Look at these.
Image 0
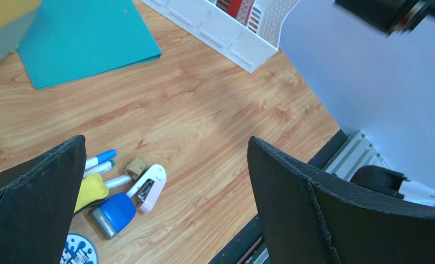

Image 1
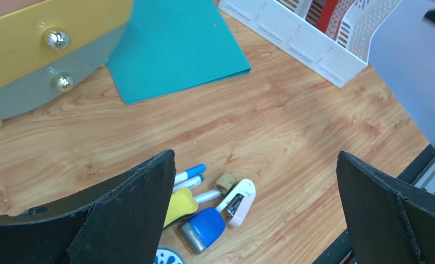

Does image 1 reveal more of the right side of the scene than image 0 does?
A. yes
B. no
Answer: B. no
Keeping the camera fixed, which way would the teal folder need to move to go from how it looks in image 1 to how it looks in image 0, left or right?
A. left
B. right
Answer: A. left
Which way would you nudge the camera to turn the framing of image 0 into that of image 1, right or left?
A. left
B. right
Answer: A. left
